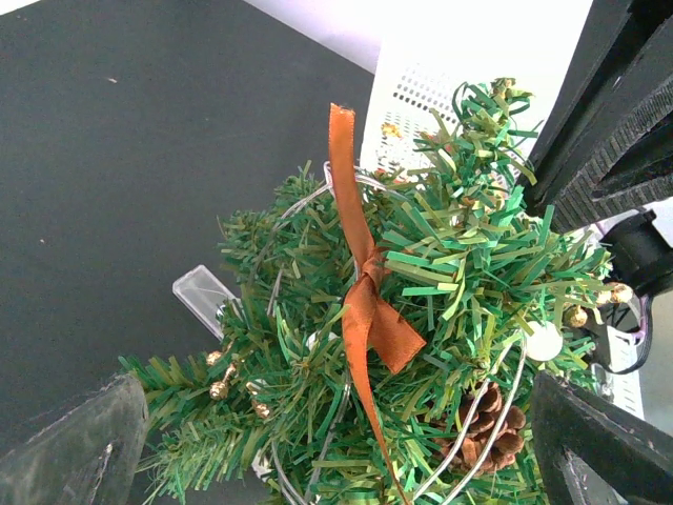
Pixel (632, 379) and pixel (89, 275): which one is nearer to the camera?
Should be pixel (89, 275).
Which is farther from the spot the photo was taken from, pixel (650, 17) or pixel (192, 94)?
pixel (192, 94)
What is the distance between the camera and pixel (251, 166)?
Around 47.5 cm.
